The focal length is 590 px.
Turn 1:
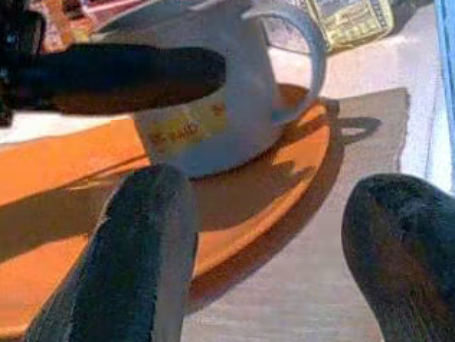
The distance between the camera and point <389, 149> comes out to 24.8 cm.
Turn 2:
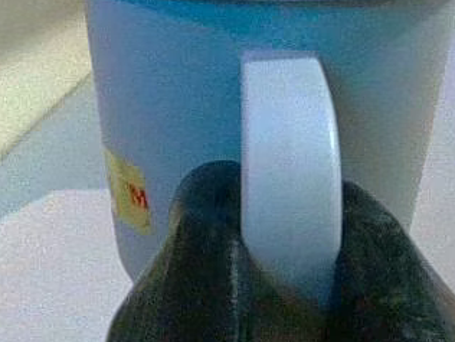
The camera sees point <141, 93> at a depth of 10.5 cm.
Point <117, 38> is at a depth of 10.4 cm.
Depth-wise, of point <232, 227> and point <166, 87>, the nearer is point <232, 227>.
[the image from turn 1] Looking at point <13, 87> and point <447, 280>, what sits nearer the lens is point <447, 280>.
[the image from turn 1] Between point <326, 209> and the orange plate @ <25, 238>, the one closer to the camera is point <326, 209>.
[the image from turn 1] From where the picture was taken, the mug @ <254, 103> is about 25.3 cm away.
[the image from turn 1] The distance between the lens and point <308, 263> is 18.9 cm.
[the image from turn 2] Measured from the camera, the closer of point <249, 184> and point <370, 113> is point <249, 184>.
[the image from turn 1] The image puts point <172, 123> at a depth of 24.8 cm.
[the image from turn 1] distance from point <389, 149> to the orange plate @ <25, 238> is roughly 16.2 cm
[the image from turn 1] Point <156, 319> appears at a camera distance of 6.5 cm.
